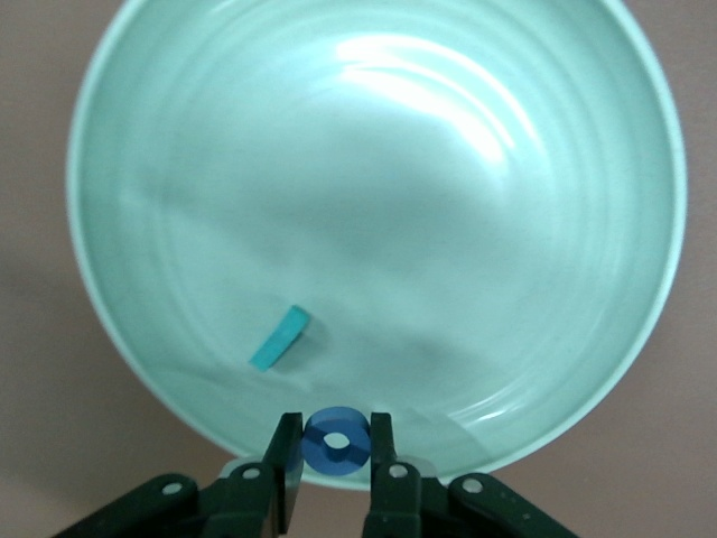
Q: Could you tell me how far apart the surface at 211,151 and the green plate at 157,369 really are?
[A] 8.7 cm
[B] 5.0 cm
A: [A]
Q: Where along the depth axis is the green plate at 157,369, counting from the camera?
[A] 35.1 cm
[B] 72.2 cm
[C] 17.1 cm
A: [C]
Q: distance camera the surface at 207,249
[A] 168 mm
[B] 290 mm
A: [A]
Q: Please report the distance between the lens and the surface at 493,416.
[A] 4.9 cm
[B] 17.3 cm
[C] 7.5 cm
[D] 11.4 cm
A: [B]
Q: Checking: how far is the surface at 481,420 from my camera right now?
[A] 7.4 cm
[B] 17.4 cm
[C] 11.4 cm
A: [B]
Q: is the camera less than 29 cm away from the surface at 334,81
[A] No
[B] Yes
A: [B]
